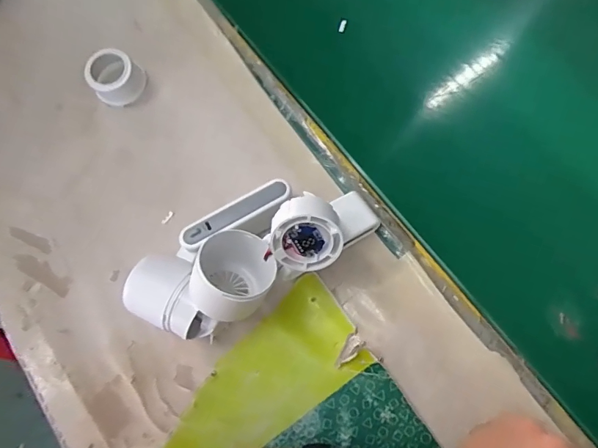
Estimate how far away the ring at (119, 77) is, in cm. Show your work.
Edges: (90, 56), (136, 100)
Real span ≈ 6.8 cm
Span in pixels = √((136 - 90)² + (100 - 56)²) = 64 px
Focal length ≈ 420 px
Distance from the camera = focal length · real span / span in pixels = 420 · 6.8 / 64 = 44.6 cm
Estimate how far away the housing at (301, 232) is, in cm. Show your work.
Edges: (305, 191), (305, 272)
Real span ≈ 6.3 cm
Span in pixels = 272 - 191 = 81 px
Distance from the camera = focal length · real span / span in pixels = 420 · 6.3 / 81 = 32.7 cm
